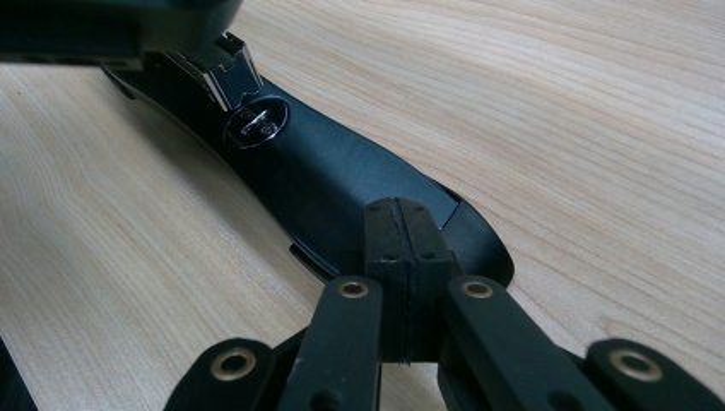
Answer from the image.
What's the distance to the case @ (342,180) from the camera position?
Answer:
13.1 cm
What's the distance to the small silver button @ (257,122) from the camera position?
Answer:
14.6 cm
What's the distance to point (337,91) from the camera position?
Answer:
17.4 cm
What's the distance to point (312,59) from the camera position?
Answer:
18.8 cm
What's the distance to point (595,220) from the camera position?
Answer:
12.7 cm
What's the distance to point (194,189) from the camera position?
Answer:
15.6 cm
